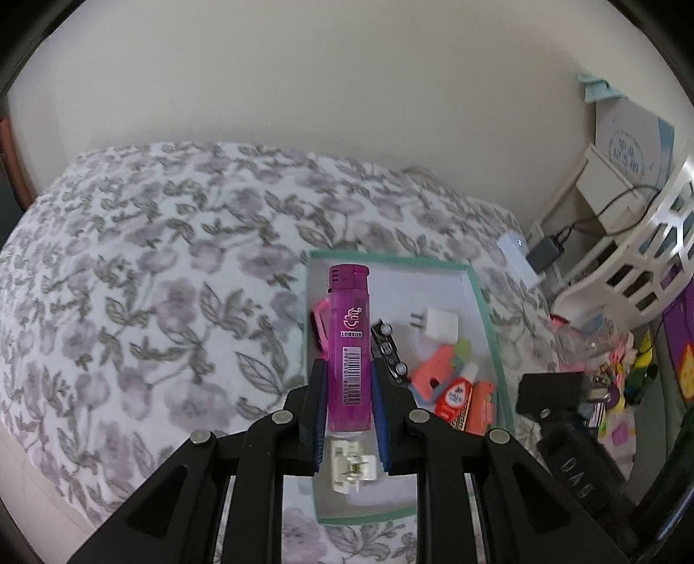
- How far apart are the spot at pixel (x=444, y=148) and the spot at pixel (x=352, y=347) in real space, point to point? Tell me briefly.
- 0.541 meters or so.
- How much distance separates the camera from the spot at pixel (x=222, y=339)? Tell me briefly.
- Maybe 0.275 meters.
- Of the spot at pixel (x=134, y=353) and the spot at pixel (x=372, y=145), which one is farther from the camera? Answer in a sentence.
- I think the spot at pixel (x=372, y=145).
